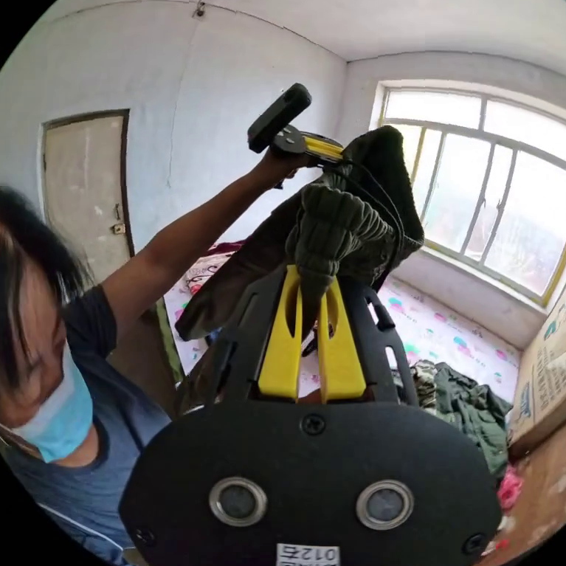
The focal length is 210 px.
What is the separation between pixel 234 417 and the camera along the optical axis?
0.051 metres

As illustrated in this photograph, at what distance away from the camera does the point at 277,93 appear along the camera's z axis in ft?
6.736

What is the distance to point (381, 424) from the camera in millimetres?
45

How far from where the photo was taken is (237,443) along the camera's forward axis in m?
0.045

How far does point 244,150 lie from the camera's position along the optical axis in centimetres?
234.7

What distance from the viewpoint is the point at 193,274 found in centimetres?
221.4
